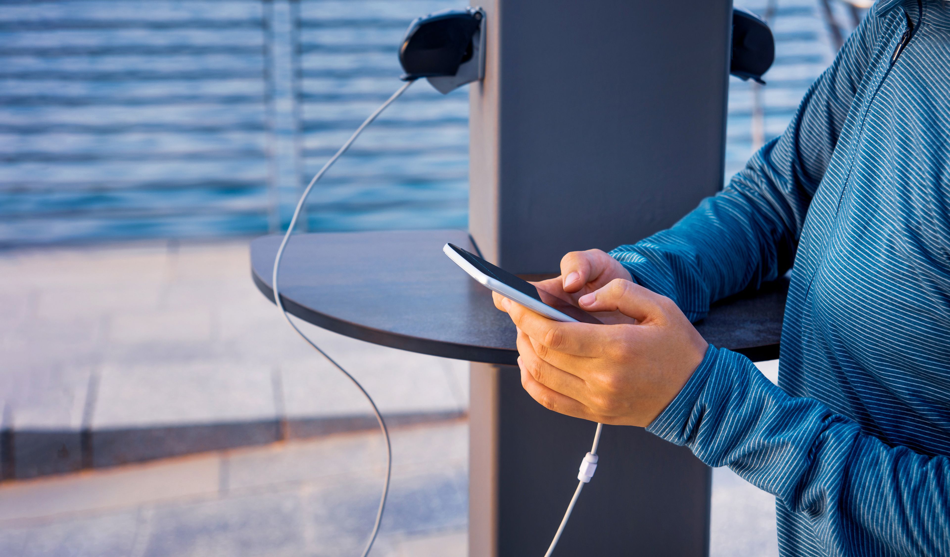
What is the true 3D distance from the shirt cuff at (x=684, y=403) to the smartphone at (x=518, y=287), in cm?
15.6 centimetres
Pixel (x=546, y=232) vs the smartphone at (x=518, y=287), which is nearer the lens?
the smartphone at (x=518, y=287)
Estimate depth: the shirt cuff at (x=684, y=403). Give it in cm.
77.6 centimetres
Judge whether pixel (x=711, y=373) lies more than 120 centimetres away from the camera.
no
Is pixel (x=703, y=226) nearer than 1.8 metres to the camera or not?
yes
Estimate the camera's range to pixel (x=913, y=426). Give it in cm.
82.1 centimetres
